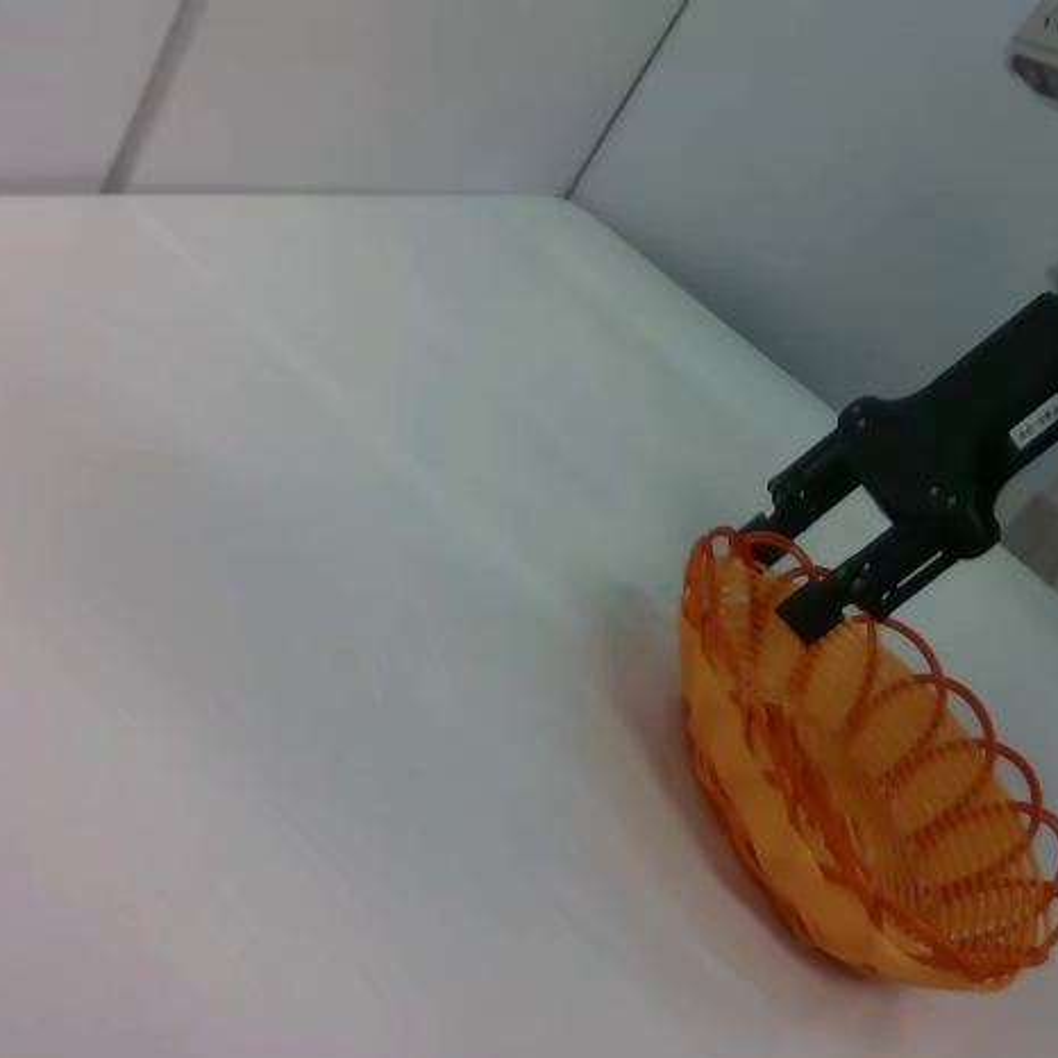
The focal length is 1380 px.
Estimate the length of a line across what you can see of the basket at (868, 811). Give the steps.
Real span: about 16.1 cm
Edges: (690, 562), (1012, 980)
Apparent span = sqrt((1012 - 690)^2 + (980 - 562)^2) = 528 px
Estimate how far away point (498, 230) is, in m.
0.755
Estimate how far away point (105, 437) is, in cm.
41.7
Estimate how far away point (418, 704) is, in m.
0.401
